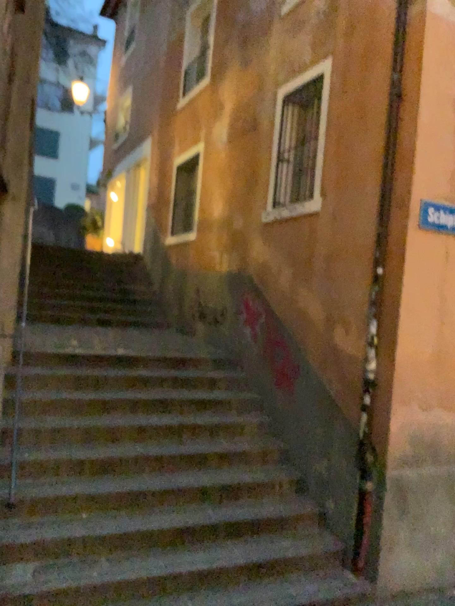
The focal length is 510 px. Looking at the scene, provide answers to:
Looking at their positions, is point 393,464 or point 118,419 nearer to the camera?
point 393,464

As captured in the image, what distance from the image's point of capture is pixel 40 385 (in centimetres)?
447

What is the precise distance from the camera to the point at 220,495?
165 inches

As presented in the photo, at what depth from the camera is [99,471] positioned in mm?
4020

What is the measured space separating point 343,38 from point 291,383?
3182mm

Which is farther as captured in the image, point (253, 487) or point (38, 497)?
point (253, 487)

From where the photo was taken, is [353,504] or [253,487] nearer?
[353,504]

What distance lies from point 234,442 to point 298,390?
763mm

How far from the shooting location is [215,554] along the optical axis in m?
3.58

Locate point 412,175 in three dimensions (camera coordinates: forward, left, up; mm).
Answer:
(3846, -1397, 913)

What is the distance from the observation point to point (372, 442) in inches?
150

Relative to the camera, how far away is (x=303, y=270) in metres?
4.89

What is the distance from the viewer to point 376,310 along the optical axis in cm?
391

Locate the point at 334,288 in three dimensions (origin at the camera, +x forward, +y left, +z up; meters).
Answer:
(4.44, -0.93, 0.07)

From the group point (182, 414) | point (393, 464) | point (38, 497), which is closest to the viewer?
point (38, 497)

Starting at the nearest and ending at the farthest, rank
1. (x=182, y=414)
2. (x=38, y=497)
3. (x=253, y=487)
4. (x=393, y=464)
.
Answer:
1. (x=38, y=497)
2. (x=393, y=464)
3. (x=253, y=487)
4. (x=182, y=414)

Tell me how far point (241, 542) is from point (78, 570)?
1177 millimetres

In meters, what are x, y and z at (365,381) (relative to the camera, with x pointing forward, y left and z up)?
(3.99, -1.08, -0.66)

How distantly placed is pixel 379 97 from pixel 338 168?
66cm

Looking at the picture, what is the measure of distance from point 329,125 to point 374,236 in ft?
4.34

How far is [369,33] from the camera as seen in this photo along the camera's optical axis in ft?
13.9

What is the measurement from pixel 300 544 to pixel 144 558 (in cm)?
121

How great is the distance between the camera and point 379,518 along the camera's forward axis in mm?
3795
